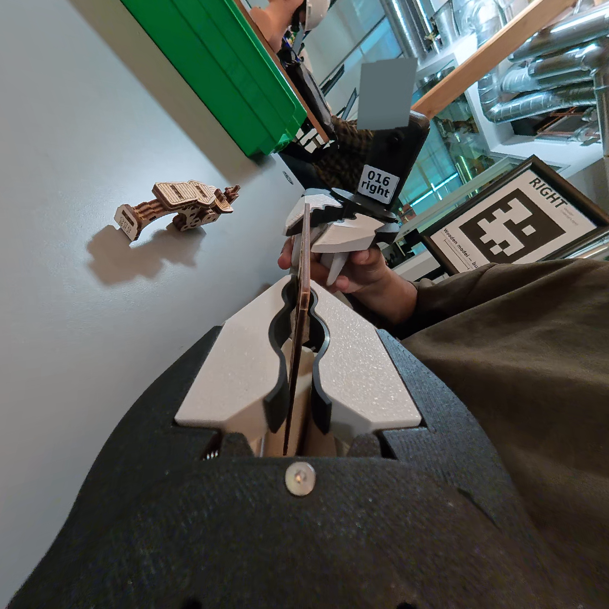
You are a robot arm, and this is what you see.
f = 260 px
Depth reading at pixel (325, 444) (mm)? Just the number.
202

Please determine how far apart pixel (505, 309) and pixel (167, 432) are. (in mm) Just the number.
357

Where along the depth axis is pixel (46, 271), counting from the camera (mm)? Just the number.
111

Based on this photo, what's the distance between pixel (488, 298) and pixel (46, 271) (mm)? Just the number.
434

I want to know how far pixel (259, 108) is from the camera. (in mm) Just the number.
362

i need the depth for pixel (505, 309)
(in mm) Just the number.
298

